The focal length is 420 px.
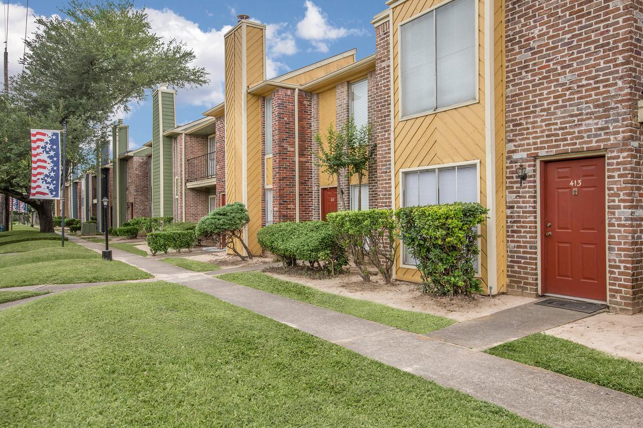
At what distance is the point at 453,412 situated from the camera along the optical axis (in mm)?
3291

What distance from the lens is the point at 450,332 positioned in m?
5.60

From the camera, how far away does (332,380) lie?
12.8 ft

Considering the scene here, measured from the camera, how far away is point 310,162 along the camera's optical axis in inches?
572

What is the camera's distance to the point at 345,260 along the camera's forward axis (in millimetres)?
10266

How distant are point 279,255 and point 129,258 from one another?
23.5 feet

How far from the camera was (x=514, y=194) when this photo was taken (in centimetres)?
740

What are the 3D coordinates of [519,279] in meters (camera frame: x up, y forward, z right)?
(-1.15, 7.36, 3.49)

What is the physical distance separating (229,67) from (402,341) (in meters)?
13.7

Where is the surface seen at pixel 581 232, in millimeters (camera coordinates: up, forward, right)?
(-293, 6665, 4148)

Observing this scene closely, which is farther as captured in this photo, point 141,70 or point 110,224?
point 110,224

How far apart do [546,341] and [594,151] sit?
10.5 feet

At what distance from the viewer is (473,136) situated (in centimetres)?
774

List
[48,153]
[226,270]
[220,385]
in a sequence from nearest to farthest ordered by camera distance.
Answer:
[220,385] → [226,270] → [48,153]

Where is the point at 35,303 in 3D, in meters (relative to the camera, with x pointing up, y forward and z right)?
(-1.57, 7.33, -5.02)

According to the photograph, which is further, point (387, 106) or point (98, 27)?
point (98, 27)

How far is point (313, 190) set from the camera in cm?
1445

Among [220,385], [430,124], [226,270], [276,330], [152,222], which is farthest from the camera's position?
[152,222]

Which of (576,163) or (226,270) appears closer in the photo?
(576,163)

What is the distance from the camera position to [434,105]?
8559 millimetres

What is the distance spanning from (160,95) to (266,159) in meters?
12.9

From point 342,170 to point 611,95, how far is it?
7425mm

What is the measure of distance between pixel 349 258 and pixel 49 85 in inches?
877
